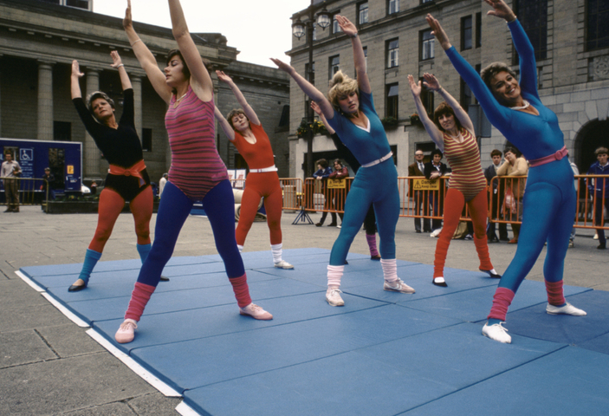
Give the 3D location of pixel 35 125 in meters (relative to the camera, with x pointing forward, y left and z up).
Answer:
(35.78, 20.29, 6.25)

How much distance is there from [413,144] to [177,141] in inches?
1081

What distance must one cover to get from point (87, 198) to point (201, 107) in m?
17.6

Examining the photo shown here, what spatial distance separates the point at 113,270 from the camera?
5.72 m

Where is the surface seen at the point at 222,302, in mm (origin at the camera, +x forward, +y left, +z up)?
(4150, 725, -836)

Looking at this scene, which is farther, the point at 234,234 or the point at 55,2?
the point at 55,2

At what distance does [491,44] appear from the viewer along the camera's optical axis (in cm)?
2171

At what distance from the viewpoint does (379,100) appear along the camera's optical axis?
31534 millimetres

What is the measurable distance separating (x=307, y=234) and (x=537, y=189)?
319 inches

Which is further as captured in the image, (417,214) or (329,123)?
(417,214)

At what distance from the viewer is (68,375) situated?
2.52 m

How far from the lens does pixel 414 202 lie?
1166cm

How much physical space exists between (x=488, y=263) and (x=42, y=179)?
24.3m

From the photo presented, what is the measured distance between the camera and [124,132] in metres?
4.57

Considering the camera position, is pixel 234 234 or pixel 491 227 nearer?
pixel 234 234

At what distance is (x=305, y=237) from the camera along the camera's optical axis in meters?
10.6

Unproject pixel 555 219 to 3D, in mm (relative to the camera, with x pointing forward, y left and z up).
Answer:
(3401, -1809, -85)

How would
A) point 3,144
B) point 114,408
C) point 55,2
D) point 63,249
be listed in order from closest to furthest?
point 114,408
point 63,249
point 3,144
point 55,2

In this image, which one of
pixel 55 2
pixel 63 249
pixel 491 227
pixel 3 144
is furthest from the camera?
pixel 55 2

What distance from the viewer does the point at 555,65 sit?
753 inches

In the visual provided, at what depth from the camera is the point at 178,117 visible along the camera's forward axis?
10.5 ft

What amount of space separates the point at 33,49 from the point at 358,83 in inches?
1394

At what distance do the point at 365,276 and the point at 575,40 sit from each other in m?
17.9
